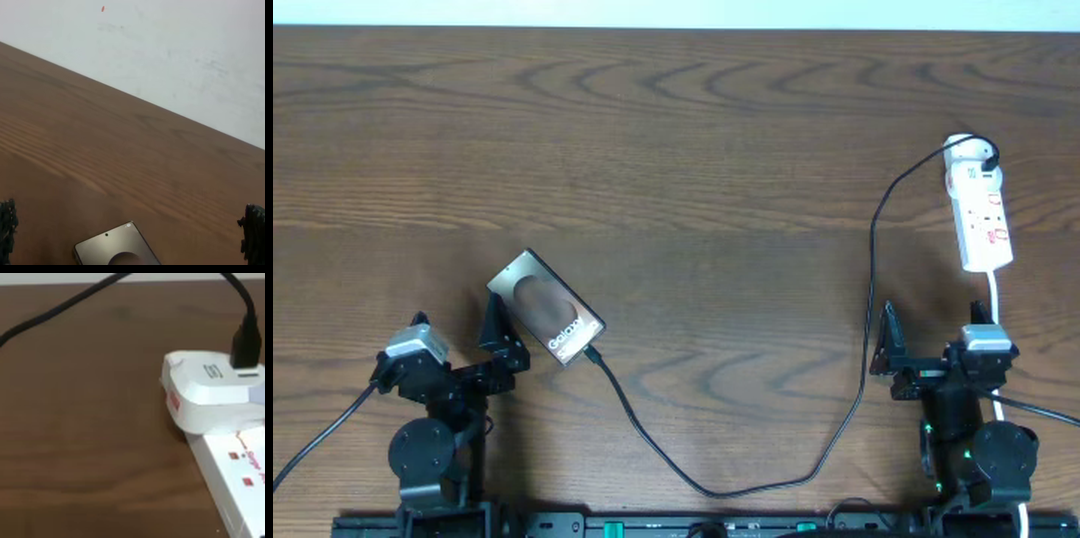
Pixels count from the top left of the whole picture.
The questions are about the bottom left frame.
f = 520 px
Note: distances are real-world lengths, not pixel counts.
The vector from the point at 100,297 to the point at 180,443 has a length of 9.8 inches.
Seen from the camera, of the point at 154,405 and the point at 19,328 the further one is the point at 19,328.
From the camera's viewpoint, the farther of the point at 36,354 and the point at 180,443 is the point at 36,354.
